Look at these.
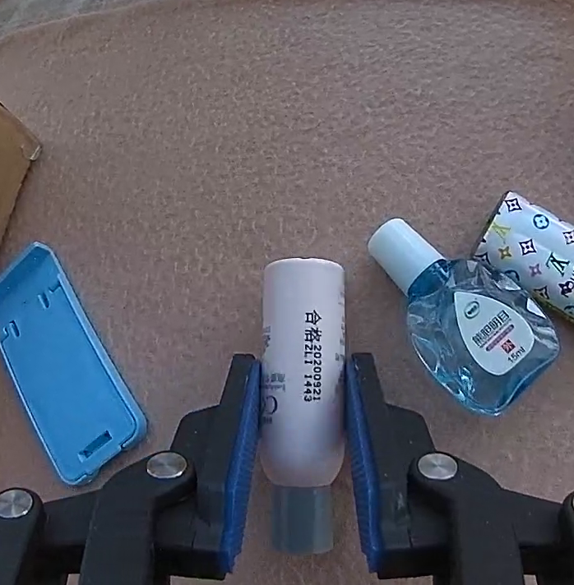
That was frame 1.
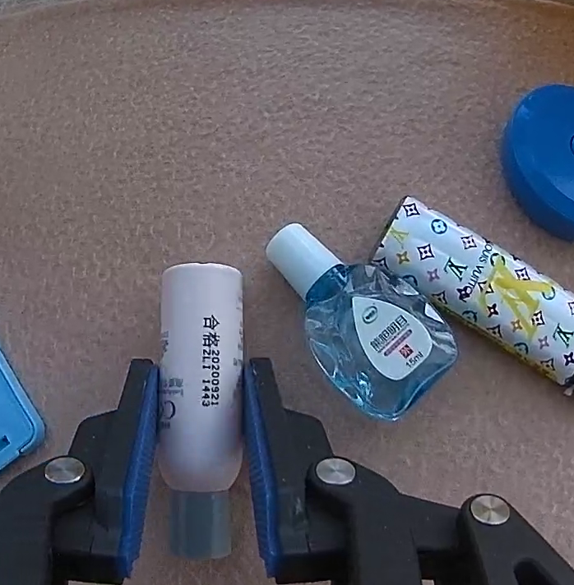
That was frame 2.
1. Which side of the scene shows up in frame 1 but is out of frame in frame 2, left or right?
left
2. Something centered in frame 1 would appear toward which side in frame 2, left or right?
left
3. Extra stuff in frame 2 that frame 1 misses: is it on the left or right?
right
